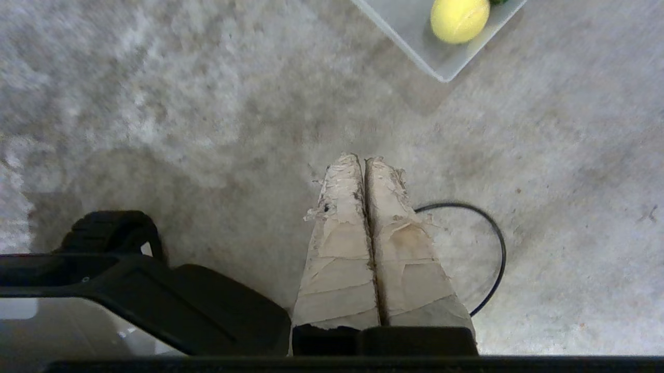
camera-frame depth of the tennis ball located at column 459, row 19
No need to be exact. around 0.38 meters
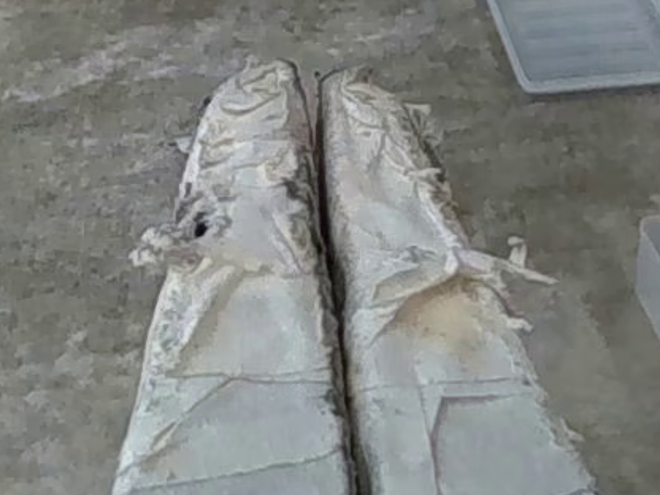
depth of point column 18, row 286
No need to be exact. around 0.91 meters
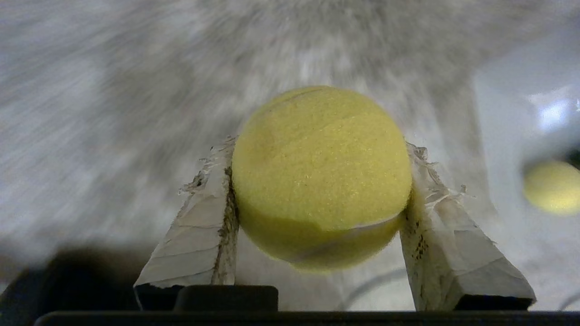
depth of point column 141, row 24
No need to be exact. around 0.24 meters
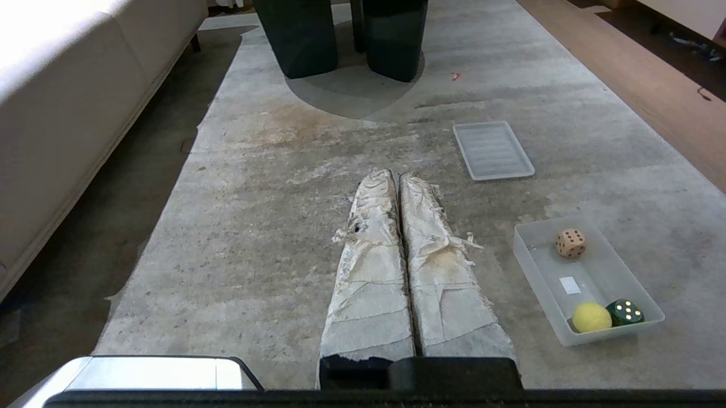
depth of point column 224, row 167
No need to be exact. around 1.19 meters
